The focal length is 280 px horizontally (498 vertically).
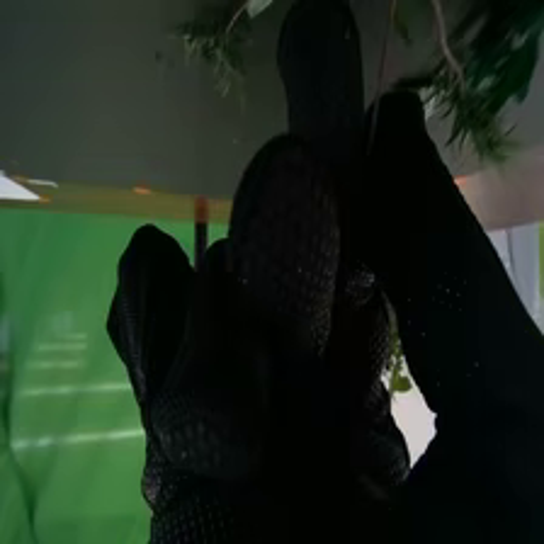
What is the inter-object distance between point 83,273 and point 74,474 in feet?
1.561

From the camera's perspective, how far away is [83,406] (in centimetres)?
115.2

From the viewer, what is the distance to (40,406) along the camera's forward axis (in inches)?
43.66

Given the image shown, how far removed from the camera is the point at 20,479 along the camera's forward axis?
108.8 cm

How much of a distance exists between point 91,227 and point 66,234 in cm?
9.3

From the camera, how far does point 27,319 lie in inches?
43.48

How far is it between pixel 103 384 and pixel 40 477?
0.973 feet

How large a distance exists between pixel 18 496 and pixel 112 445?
0.340m

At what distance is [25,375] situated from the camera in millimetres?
1098

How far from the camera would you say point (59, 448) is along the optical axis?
3.690 feet

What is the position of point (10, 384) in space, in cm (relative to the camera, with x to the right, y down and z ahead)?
(-104.9, 25.7, 108.4)

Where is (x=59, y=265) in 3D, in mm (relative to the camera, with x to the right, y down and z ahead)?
(-902, -10, 1140)

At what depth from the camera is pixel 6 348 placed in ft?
3.554

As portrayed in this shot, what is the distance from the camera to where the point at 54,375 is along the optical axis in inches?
44.33

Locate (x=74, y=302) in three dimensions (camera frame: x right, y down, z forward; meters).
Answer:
(-0.849, 0.077, 1.152)

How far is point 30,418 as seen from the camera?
3.607ft

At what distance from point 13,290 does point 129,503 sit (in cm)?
68.3

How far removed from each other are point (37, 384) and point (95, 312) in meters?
0.263
